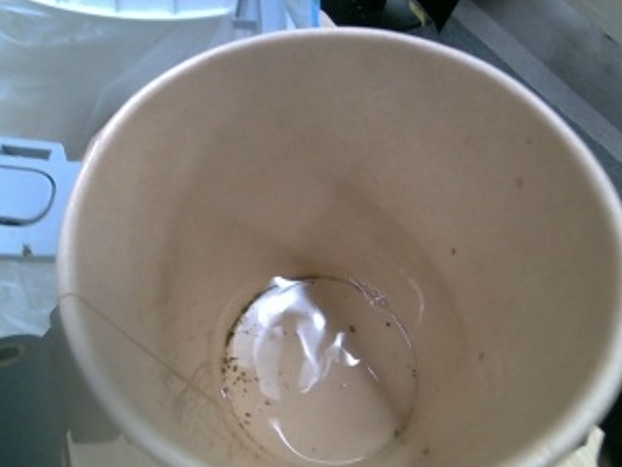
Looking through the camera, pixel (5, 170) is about 14.9 centimeters away.
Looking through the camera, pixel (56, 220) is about 14.7 centimeters away.
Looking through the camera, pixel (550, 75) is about 170.9 centimeters away.
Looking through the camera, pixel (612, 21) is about 152.8 centimeters away.
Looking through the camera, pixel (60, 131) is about 32.0 centimeters away.
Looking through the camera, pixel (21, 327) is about 17.3 centimeters away.
